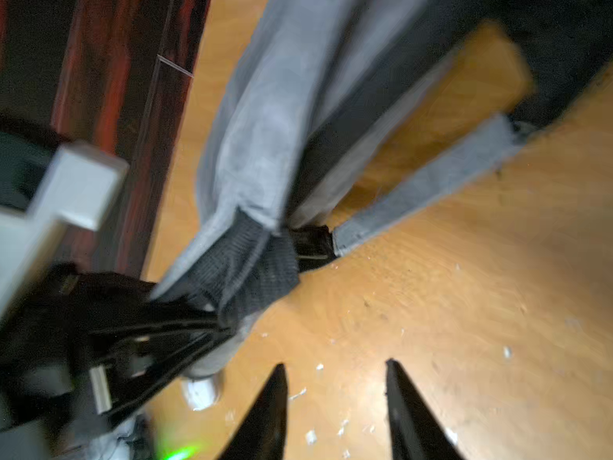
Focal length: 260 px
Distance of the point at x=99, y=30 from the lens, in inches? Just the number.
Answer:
18.5
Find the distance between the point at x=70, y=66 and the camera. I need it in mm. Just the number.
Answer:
460
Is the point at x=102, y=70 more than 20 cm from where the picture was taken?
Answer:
Yes.
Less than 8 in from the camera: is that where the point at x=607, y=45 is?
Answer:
Yes.
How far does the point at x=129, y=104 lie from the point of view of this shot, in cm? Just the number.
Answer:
51.9
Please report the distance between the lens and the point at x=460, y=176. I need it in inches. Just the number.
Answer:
5.6
